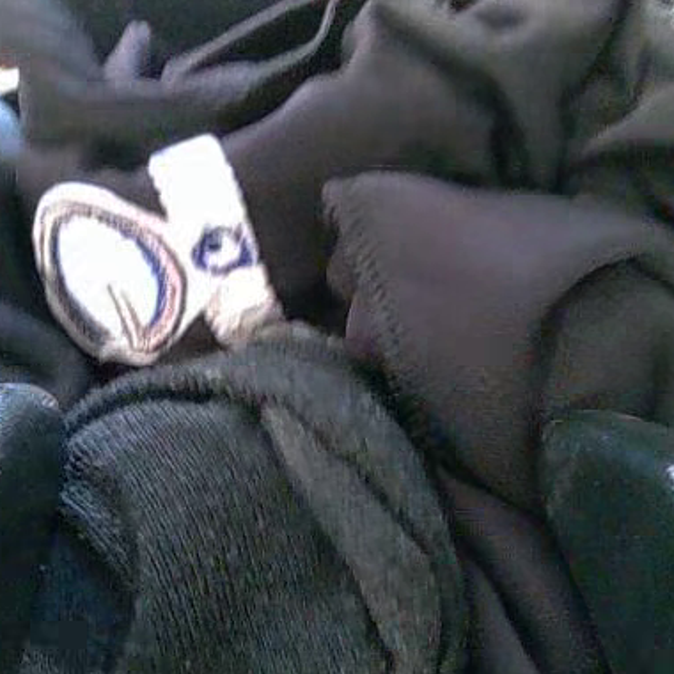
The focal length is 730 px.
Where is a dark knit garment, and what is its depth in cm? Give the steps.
Pixel: (254, 508)
Opposite edges: (79, 559), (457, 565)
Size in the image = sqrt((457 - 79)^2 + (565 - 559)^2) = 378 px
True size: about 4.6 cm
Depth = focal length * true size / size in the image = 730 * 4.6 / 378 = 8.9 cm
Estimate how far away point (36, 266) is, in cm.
16.8
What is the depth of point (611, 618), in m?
0.081
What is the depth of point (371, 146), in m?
0.143
